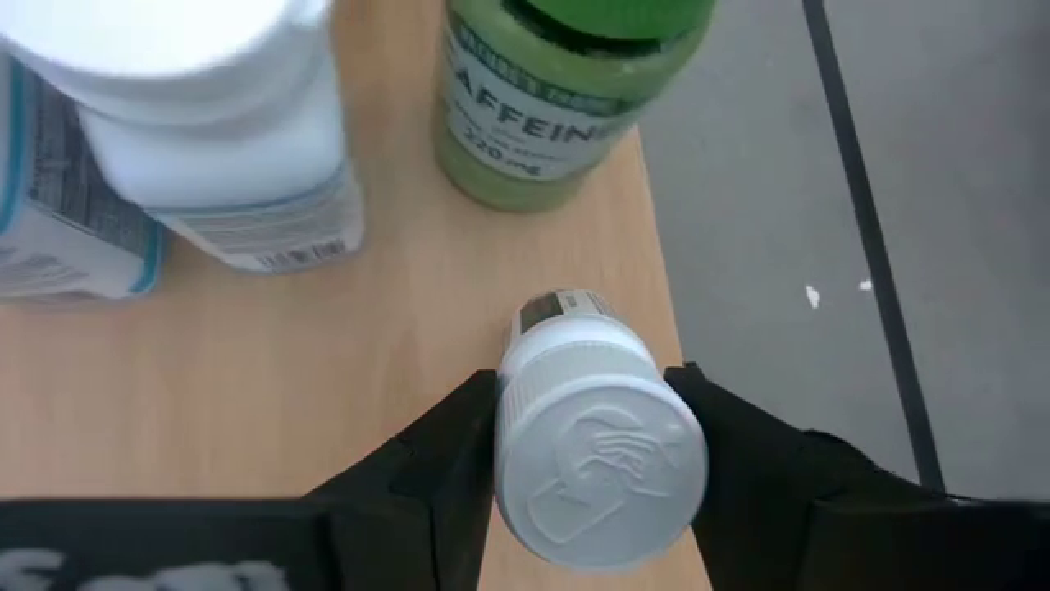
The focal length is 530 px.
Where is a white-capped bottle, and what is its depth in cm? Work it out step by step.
Position in the image: (599, 468)
Edges: (496, 430), (703, 430)
Size in pixels = 703 - 496 = 207 px
Actual size: about 3.1 cm
Distance from the camera = focal length * actual size / size in pixels = 530 * 3.1 / 207 = 7.9 cm
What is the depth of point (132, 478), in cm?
12.5
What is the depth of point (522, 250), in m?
0.15
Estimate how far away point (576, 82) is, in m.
0.09
